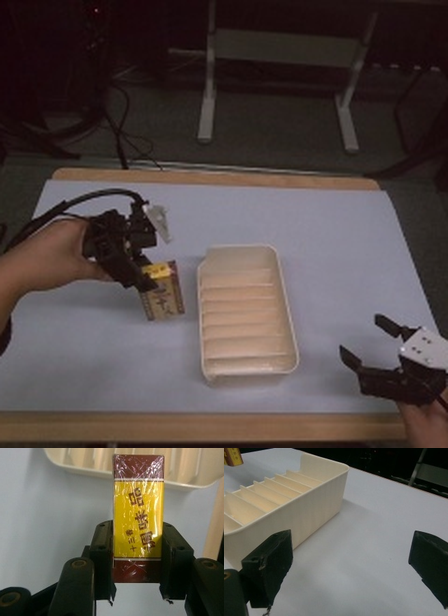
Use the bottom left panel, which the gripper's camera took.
(1) checking depth order, the box at (138, 519) or the point at (69, 453) nearer the camera?
1. the point at (69, 453)
2. the box at (138, 519)
Solution: 2
(2) checking depth order, the point at (151, 564) or the tray at (190, 459) nearer the camera?
1. the point at (151, 564)
2. the tray at (190, 459)
Solution: 1
(3) checking depth order, the point at (20, 597) or the point at (217, 510) nearer the camera?
1. the point at (20, 597)
2. the point at (217, 510)
Solution: 1
(4) checking depth order, the point at (2, 488) or the point at (147, 568) nearer the camera?
1. the point at (2, 488)
2. the point at (147, 568)
Solution: 2
(5) What's the straight distance from the box at (138, 519) over to the point at (151, 564)?
1. 4.6 cm
2. 1.3 cm
3. 2.4 cm
Solution: 3
(6) Checking: how far is the point at (132, 544) from my camera right now?
1. 15.7 cm
2. 9.1 cm
3. 5.3 cm
4. 3.1 cm
Solution: 2
(7) I need the actual distance from the point at (20, 597) to the tray at (190, 459), not the on-screen one.
1. 29.0 cm
2. 66.2 cm
3. 100.0 cm
4. 43.8 cm
Solution: 1
